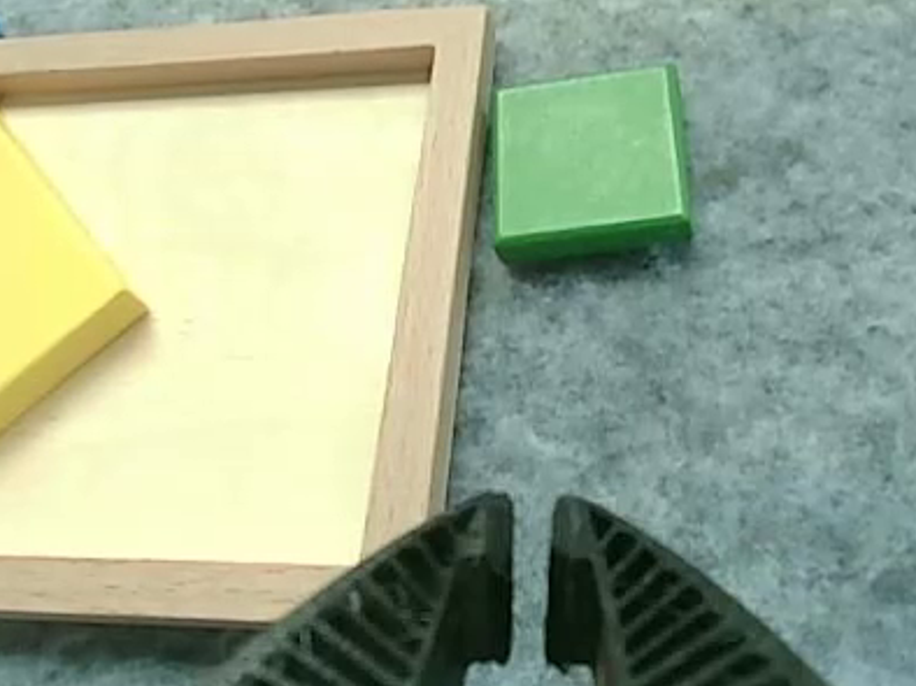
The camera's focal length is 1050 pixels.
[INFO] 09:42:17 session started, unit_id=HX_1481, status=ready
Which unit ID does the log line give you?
The unit ID in the log line is HX_1481.
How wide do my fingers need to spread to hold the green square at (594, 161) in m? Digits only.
0.034
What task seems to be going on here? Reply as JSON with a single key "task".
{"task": "placing coloured blocks into a wooden tray"}
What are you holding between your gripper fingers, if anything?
Nothing
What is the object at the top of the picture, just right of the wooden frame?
A green square block
